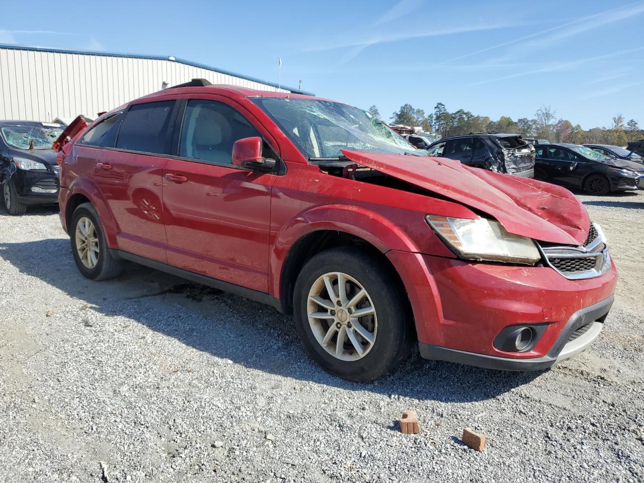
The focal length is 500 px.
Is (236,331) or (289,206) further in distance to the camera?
(236,331)

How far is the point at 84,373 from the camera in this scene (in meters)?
3.04

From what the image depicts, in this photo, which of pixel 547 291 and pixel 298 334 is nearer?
pixel 547 291

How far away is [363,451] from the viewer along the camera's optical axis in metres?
2.31

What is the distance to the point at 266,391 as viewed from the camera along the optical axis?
285 cm

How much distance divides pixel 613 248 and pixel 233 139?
5589mm

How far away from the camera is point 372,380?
286 cm

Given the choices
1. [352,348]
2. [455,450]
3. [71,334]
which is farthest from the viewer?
[71,334]

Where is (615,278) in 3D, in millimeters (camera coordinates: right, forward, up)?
(1764, 3012, -223)

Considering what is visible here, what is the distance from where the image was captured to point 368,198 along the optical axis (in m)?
2.80

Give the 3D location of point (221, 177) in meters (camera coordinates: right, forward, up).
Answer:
(-0.70, 3.50, 0.45)

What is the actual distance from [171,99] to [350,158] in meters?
1.94

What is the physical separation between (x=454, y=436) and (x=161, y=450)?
4.58 feet

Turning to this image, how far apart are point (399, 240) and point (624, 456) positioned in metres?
1.43

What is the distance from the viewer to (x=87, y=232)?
16.0 feet

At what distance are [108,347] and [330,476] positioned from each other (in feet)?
6.49

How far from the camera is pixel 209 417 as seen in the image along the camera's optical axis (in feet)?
8.47

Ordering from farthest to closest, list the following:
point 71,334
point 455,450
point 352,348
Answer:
point 71,334 → point 352,348 → point 455,450

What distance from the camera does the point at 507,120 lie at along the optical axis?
206 ft

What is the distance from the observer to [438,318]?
259 cm

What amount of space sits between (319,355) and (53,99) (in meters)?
22.1

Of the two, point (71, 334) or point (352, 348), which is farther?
point (71, 334)

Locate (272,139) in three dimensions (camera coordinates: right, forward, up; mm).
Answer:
(-330, 3334, 682)
